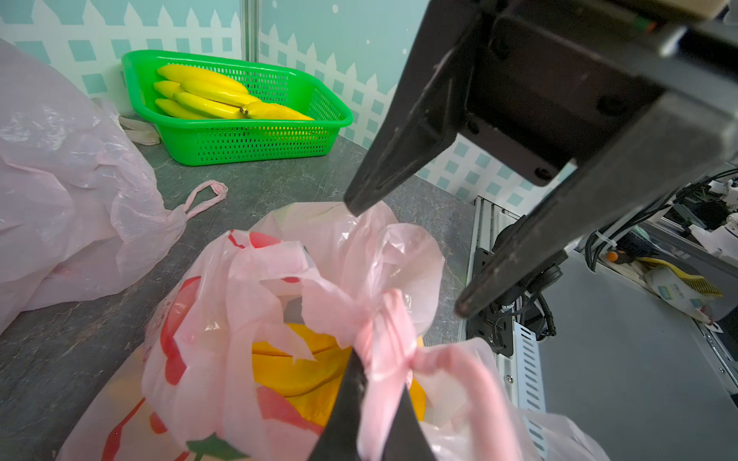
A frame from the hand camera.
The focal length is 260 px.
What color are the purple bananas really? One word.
Yellow

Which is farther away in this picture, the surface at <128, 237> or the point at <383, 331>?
surface at <128, 237>

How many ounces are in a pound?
16 ounces

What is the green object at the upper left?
It is a plastic basket with small holes in its sides.

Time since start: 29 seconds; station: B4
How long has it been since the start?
It has been 29 seconds since the start.

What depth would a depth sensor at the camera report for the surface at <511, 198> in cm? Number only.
66.9

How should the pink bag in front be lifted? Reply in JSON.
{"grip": "gathered top", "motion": "slow, straight up", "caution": "avoid tearing the thin plastic"}

